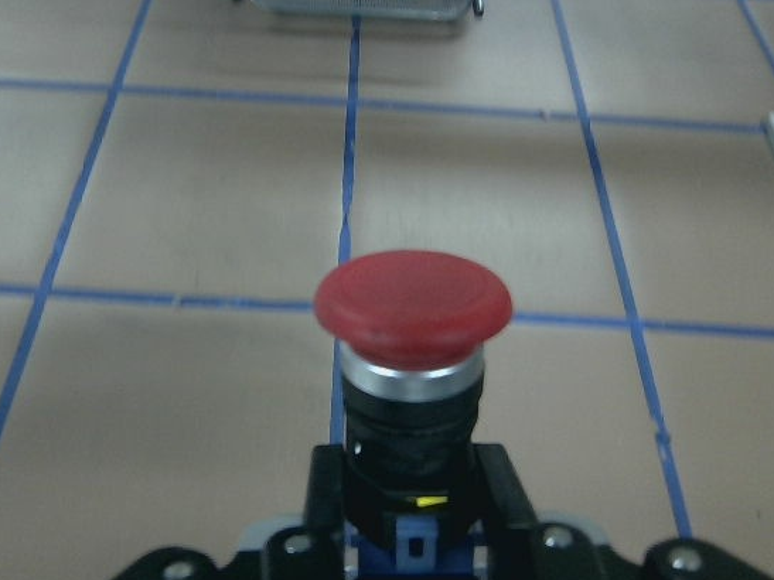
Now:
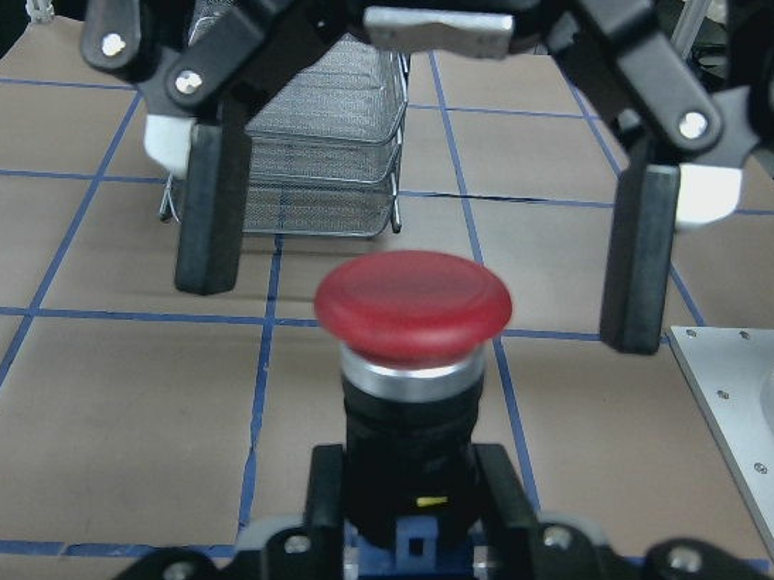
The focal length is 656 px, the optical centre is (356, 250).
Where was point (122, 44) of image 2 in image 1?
moved
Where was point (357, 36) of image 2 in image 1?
moved
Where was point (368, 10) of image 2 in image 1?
moved
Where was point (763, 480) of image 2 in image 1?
out of view
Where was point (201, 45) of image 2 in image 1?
moved
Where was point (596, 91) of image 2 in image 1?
moved
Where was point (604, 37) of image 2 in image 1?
moved
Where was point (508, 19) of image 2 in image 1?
moved
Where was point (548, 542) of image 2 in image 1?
on the gripper
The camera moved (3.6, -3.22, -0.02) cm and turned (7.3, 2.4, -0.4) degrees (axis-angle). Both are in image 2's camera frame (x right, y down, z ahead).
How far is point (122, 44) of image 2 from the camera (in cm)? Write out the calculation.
Same point in image 1: it moved, so can't triangulate
Depth ≈ 13.8 cm
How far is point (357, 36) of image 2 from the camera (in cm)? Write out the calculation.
Same point in image 1: it moved, so can't triangulate
Depth ≈ 13.8 cm
